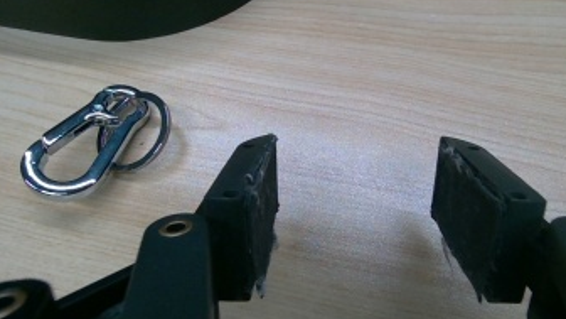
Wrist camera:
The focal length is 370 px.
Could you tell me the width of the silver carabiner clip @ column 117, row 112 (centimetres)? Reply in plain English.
The real-world width of the silver carabiner clip @ column 117, row 112 is close to 2.3 cm.
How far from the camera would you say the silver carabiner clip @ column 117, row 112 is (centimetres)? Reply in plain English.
The silver carabiner clip @ column 117, row 112 is at a depth of 13.3 cm.
